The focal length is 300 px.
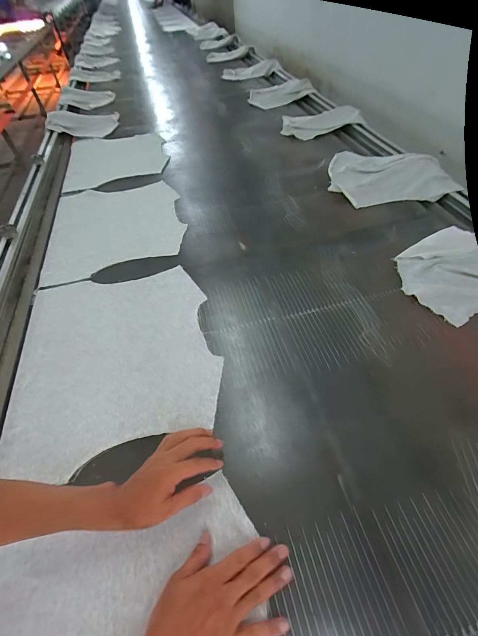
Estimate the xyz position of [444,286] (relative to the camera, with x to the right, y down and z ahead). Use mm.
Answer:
(455, -69, 664)

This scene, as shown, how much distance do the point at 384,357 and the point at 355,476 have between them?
23.3 centimetres

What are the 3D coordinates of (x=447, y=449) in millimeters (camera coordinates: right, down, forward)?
(323, 204, 464)

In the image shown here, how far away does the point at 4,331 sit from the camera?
666mm

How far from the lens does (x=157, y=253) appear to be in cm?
80.7

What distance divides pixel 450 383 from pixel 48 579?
0.69m

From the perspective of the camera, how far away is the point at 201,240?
856mm

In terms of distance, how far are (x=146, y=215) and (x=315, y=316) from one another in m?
0.62

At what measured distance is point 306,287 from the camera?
70.1 cm

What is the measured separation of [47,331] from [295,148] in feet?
3.48

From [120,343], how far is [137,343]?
0.117ft

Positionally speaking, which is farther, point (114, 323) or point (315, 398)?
point (114, 323)

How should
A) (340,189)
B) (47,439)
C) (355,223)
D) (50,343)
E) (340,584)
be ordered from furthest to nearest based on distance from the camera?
(340,189) → (355,223) → (50,343) → (47,439) → (340,584)

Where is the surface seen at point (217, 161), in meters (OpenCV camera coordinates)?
(-0.083, -0.604, 1.149)

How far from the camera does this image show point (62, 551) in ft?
1.36

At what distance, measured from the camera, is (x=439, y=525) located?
40.9 centimetres

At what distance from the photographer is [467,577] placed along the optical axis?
37.5 cm

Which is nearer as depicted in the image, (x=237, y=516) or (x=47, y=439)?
(x=237, y=516)

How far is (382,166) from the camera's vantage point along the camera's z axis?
98.3cm

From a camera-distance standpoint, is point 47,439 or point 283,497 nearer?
point 283,497

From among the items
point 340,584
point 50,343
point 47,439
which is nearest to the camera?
point 340,584

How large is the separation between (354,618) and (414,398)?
0.32m

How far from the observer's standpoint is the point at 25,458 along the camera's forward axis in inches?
19.63
